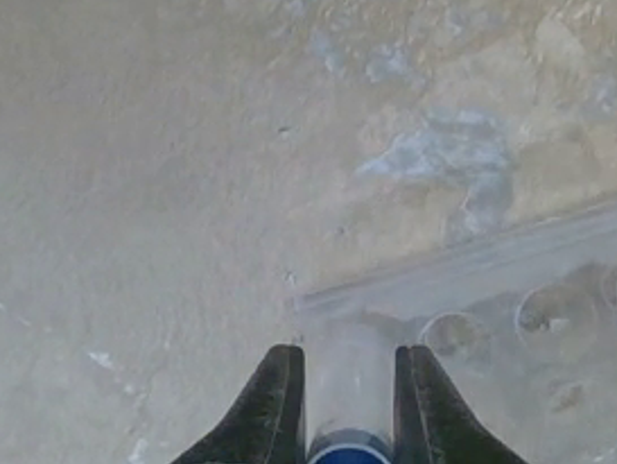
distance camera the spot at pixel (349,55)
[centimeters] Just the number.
21.5
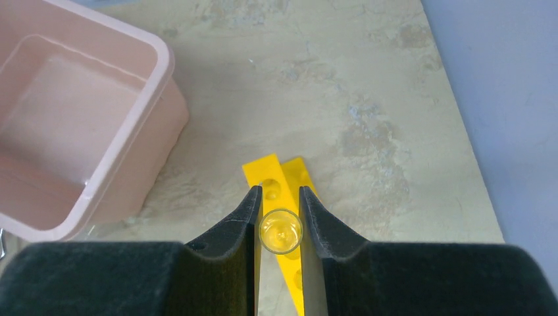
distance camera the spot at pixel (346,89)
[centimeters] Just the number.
42.2
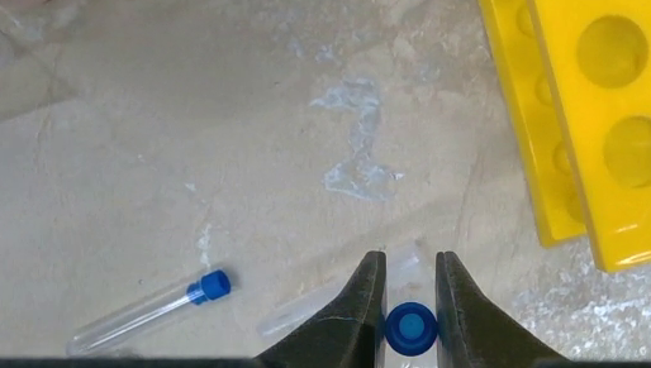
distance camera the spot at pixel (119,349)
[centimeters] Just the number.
28.5
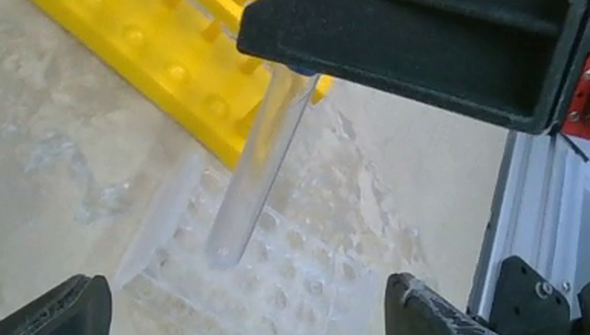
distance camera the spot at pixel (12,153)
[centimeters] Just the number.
32.6
